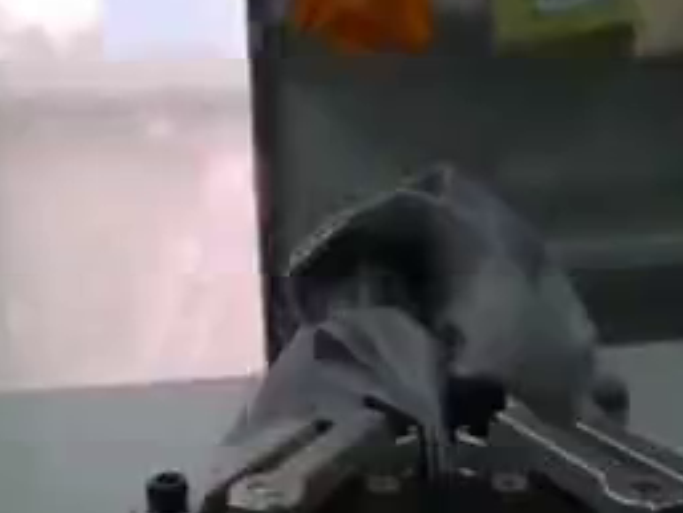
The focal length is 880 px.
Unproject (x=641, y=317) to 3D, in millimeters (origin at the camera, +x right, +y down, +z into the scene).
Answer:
(562, 112, 1630)

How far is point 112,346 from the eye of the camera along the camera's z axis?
6.005 ft

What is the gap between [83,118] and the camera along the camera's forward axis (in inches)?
67.33

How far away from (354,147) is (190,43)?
0.404 meters

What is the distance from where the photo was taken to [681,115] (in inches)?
61.65

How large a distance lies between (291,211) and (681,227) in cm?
65.4

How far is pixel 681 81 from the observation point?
154.9 cm

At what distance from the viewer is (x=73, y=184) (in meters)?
1.745

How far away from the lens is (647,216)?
1339 millimetres

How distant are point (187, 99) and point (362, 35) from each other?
2.194 feet

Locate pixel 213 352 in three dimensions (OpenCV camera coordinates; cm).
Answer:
(-25.8, 19.1, 183.1)

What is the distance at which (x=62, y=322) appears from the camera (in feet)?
5.964

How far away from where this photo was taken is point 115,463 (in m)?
0.555

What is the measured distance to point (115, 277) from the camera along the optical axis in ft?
5.883

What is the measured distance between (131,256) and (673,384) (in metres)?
1.333

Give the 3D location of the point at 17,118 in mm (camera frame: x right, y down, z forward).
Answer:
(-628, -271, 1711)
